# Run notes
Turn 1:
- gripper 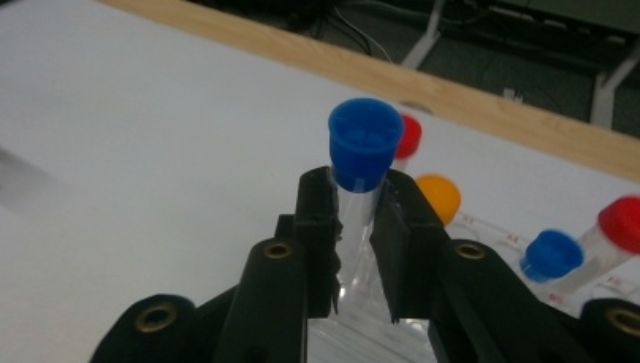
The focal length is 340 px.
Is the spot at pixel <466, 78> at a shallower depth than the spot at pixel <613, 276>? Nope
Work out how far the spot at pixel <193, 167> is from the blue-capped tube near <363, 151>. ~10.2 in
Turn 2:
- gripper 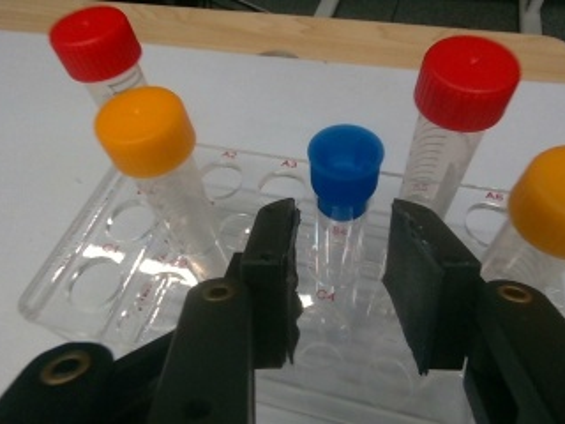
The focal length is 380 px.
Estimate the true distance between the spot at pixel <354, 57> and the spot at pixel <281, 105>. ~4.0 in
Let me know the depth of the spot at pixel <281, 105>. ~10.6 in
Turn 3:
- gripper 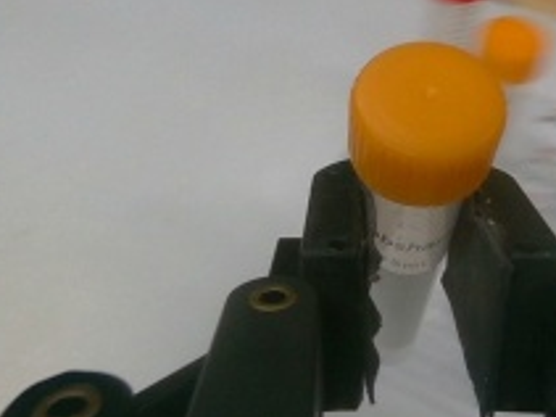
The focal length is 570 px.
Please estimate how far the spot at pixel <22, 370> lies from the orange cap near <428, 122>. ~8.9 in
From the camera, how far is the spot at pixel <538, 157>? ~11.2 in
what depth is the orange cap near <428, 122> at ~2.4 in
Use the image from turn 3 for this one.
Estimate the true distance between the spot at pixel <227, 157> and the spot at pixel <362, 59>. ~4.2 in
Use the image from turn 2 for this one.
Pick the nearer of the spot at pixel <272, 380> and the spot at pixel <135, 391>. The spot at pixel <135, 391>
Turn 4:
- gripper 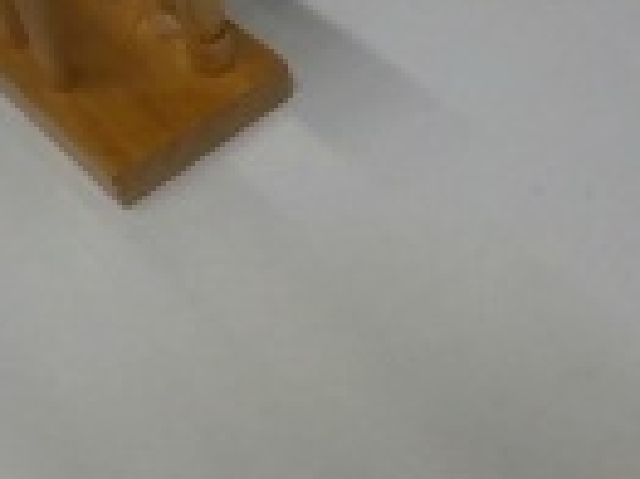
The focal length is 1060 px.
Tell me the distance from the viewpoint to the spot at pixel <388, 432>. ~10.4 in
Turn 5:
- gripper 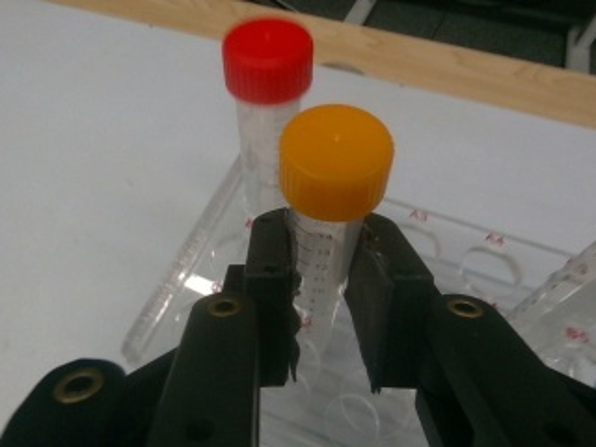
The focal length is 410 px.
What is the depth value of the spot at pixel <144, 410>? ~2.5 in
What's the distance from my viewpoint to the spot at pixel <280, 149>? ~2.4 in
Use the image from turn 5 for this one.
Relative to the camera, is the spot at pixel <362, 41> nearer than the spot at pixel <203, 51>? Nope
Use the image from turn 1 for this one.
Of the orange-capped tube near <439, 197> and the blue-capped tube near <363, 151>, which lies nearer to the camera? The blue-capped tube
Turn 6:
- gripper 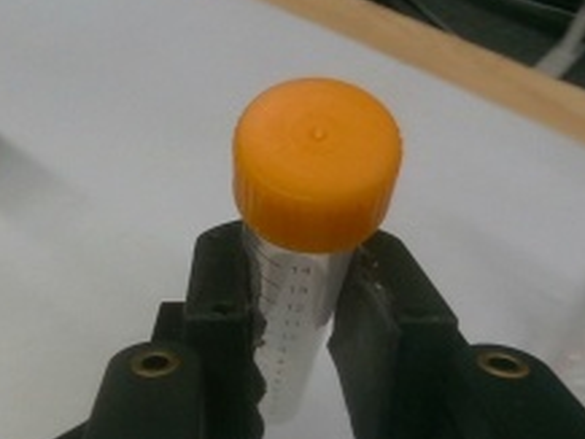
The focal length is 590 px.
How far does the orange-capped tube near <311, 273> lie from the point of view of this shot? ~3.2 in
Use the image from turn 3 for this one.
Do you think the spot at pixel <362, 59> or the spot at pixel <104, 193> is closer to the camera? The spot at pixel <104, 193>
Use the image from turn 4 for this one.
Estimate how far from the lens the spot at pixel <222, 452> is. ~10.5 in
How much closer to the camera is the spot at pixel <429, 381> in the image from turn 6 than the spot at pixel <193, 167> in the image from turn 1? 8.7 in
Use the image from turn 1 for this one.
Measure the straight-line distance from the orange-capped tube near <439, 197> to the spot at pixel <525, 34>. ~76.6 in
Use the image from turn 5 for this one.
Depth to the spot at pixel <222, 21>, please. ~14.0 in
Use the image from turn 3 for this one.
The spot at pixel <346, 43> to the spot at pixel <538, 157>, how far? ~5.4 in
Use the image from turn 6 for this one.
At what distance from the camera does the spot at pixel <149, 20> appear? ~17.0 in
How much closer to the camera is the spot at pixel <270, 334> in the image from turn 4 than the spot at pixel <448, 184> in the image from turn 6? 2.5 in
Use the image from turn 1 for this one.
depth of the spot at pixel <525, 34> ~65.6 in
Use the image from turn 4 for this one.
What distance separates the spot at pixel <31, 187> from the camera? ~12.8 in
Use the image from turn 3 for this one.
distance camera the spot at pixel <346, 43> ~13.7 in
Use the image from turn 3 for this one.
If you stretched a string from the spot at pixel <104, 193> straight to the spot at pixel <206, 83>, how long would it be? ~3.5 in
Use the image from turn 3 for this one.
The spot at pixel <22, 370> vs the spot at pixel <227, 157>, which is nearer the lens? The spot at pixel <22, 370>
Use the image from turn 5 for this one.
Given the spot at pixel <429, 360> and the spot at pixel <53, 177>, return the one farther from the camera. The spot at pixel <53, 177>
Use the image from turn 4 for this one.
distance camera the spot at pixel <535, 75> ~13.3 in
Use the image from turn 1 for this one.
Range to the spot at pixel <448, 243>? ~3.0 in
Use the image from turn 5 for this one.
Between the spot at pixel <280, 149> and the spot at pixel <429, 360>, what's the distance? ~1.9 in
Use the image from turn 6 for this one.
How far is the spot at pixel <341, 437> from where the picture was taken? ~9.4 in
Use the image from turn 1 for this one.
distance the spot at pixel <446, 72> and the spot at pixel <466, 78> ~3.5 in
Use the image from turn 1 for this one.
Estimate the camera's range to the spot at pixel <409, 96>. ~15.8 in
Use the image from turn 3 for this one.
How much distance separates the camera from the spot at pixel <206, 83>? ~13.1 in
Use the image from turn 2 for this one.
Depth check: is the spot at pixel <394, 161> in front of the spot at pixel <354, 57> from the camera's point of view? Yep
